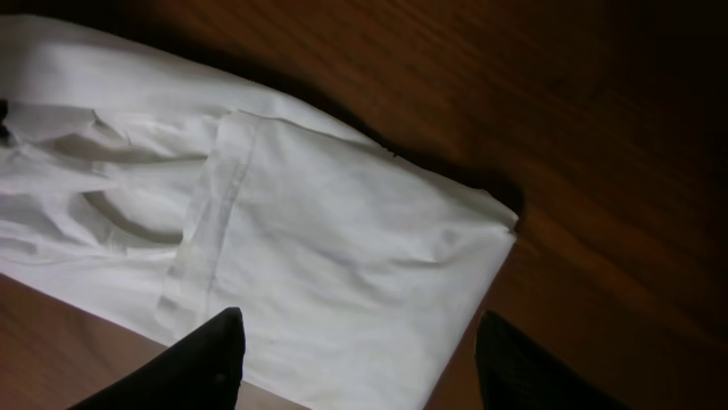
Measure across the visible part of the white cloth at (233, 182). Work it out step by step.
True size ~ 19.8 cm
Edge pixels: (164, 342), (273, 91)
Size in pixels = sqrt((273 - 164)**2 + (342 - 91)**2) = 274 px
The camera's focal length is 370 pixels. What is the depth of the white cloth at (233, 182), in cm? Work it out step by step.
Depth = focal length * true size / size in pixels = 370 * 19.8 / 274 = 26.7 cm
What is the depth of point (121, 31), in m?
0.24
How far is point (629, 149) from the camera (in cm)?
22.5
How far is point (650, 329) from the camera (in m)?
0.24
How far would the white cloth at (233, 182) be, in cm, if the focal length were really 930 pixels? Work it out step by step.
Depth = focal length * true size / size in pixels = 930 * 19.8 / 274 = 67.2 cm
